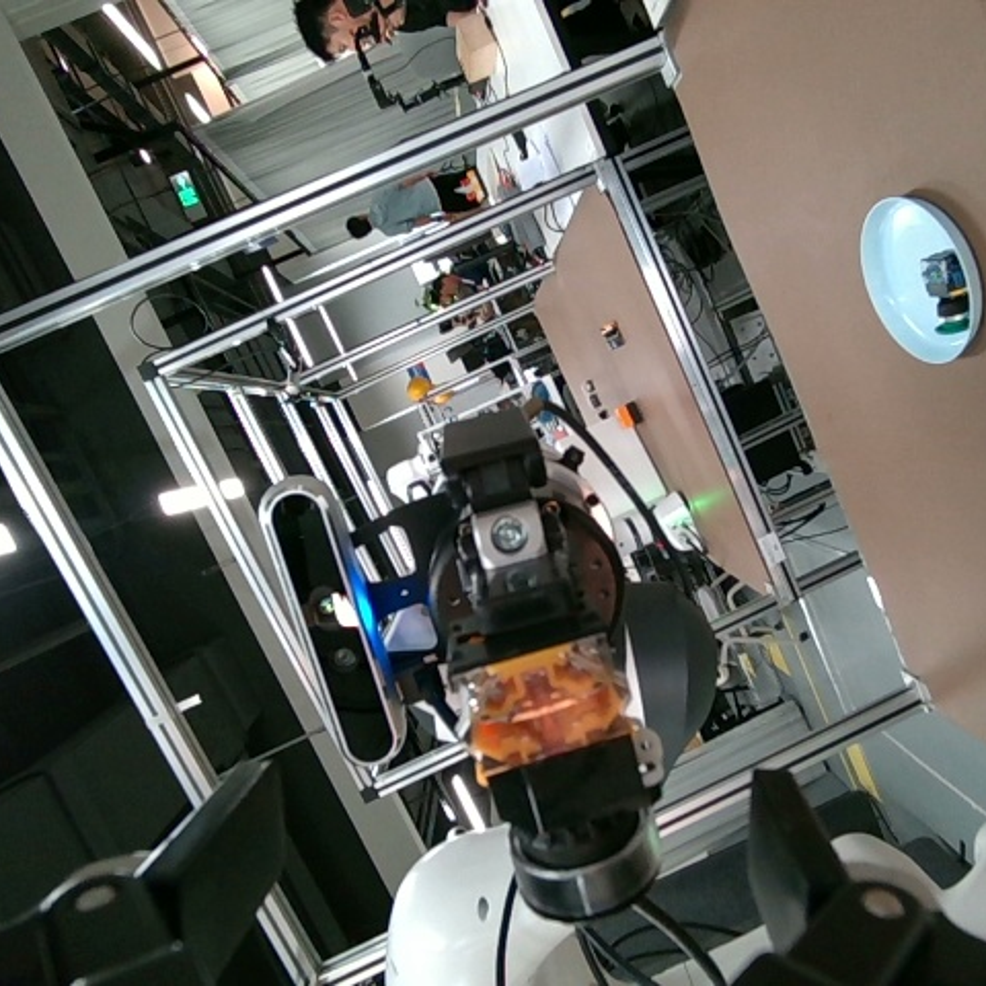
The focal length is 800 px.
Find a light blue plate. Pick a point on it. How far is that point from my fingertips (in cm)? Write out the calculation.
Where the fingertips would meet: pixel (521, 785), depth ≈ 16.4 cm
Light blue plate: pixel (904, 231), depth ≈ 82.0 cm
Forward = object depth - fingertip depth = 82.0 - 16.4 = 65.6 cm
Right of the fingertips ≈ 35.4 cm
Down from the fingertips ≈ -33.5 cm
Distance = √(forward² + right² + down²) = √(65.6² + 35.4² + (-33.5)²) = 81.7 cm
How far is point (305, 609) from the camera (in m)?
0.32
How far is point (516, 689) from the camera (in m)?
0.27
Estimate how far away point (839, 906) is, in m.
0.10
